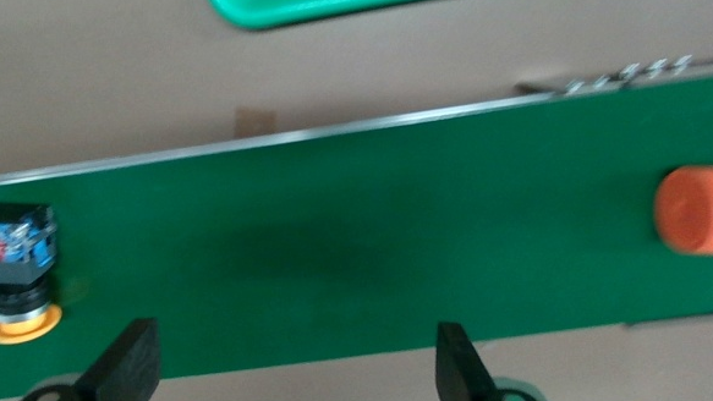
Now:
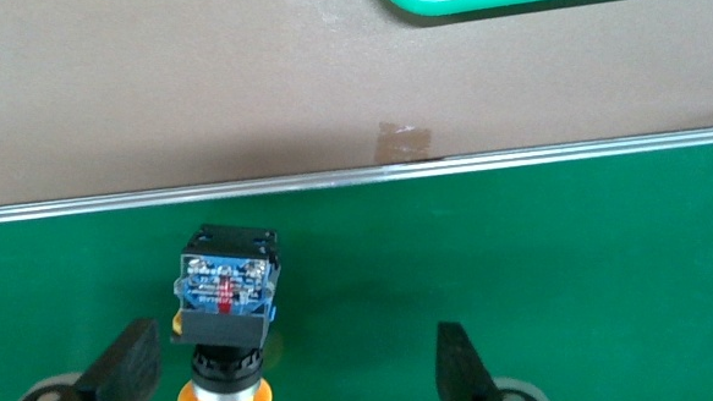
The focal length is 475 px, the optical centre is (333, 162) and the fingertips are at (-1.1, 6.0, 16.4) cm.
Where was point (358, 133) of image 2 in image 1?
[217, 117]
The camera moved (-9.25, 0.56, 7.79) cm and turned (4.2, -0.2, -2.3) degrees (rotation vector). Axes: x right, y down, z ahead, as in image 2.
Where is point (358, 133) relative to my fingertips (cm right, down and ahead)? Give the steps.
Match in image 1: (217, 117)
Lens distortion: small
Without the rotation = (217, 117) rotated by (-4.2, 0.2, 2.3) degrees = (220, 147)
Shift in x = 220 - 358 = -138 px
Pixels from centre = 220 - 333 = -113 px
Depth = (focal length * move right - pixels from centre * move ahead) / shift = (475 * (-9.25) - (-113) * 7.79) / (-138) = (-4393.75 - (-880.27)) / (-138) = -3513.48 / (-138) = 25.5 cm
Right of the camera = (x - centre x) * depth / focal length = (358 - 333) * 25.5 / 475 = 1.3 cm
Down from the camera = (y - centre y) * depth / focal length = (133 - 162) * 25.5 / 475 = -1.6 cm
Offset = (right, down, depth) - fingertips = (1.3, -1.6, 25.5) - (-1.1, 6.0, 16.4) = (2.4, -7.6, 9.1) cm
If I closed now, would that point be between the fingertips? no
